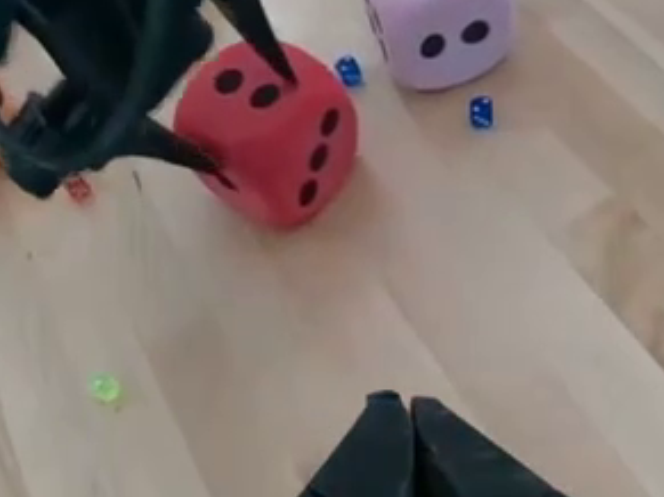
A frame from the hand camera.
Question: whether point (573, 491) is farther from the viewer than point (169, 302)
Answer: No.

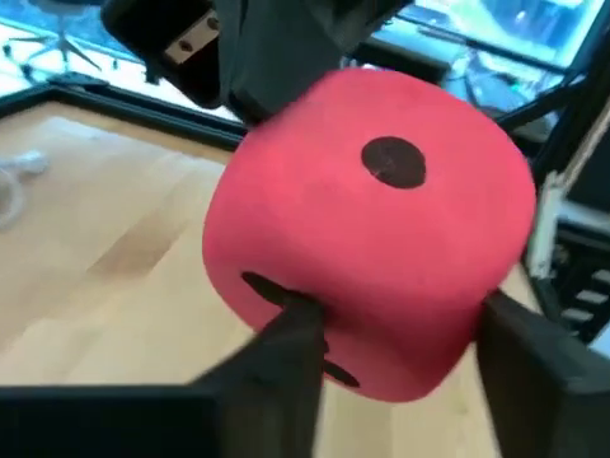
Question: whether point (536, 402) is farther from the viewer than point (315, 144)
Answer: No.

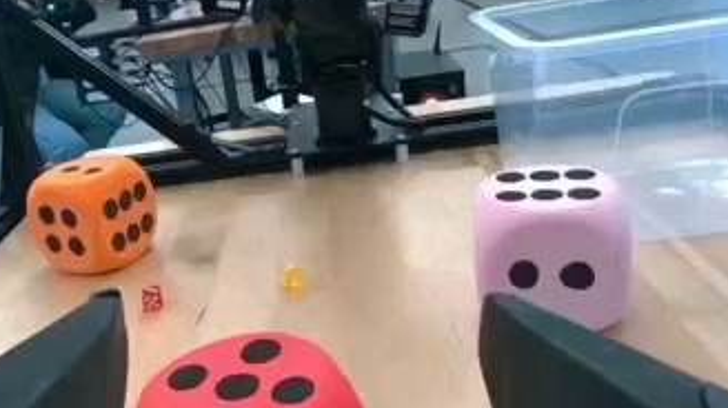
Question: whether point (269, 353) is farther from the viewer than point (189, 302)
Answer: No.

